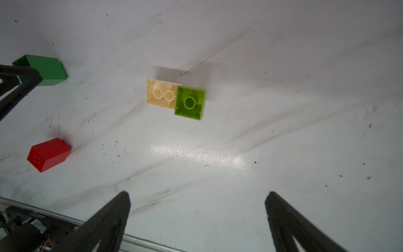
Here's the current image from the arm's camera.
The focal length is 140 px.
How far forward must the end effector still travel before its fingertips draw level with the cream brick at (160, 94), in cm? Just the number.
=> 11.3
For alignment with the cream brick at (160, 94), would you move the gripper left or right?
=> left
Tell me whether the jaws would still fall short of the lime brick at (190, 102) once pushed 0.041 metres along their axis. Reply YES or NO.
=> YES
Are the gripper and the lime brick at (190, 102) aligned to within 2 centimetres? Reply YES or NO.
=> NO
